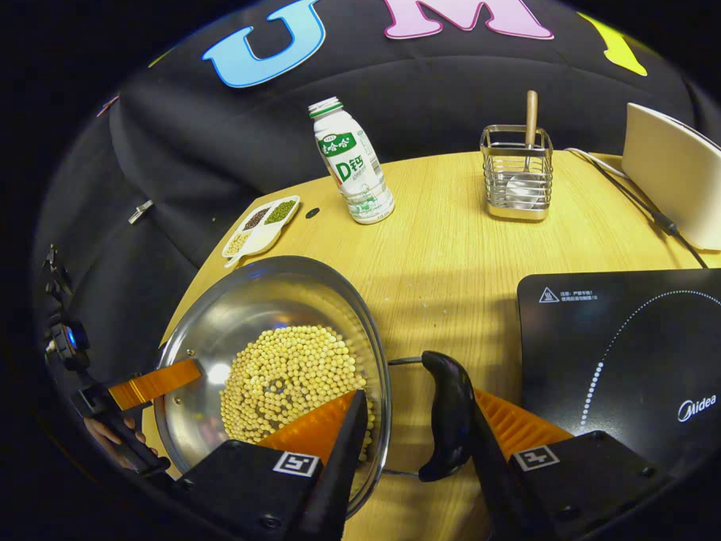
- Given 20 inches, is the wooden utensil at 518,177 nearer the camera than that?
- yep
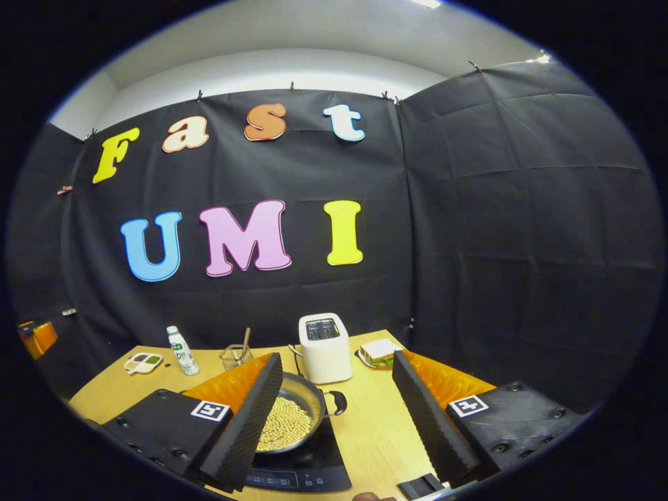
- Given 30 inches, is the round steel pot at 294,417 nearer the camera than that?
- yep
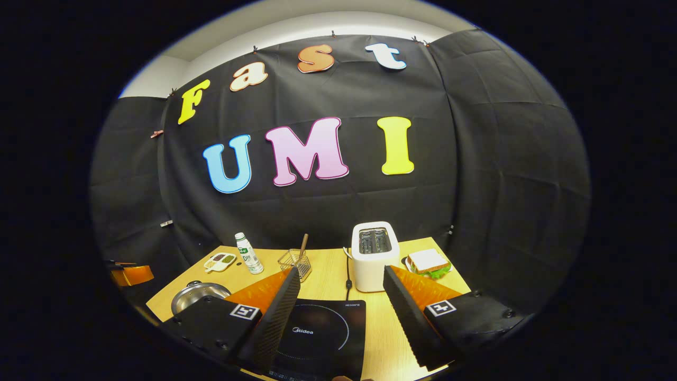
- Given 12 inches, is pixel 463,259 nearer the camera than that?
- nope
